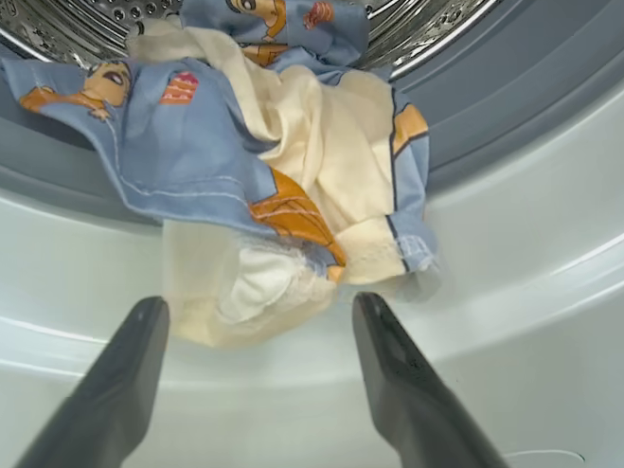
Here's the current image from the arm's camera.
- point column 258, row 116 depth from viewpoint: 147 mm
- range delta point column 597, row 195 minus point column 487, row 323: -32 mm
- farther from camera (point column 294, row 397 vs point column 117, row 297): point column 294, row 397
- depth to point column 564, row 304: 206 mm
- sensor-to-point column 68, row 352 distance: 200 mm
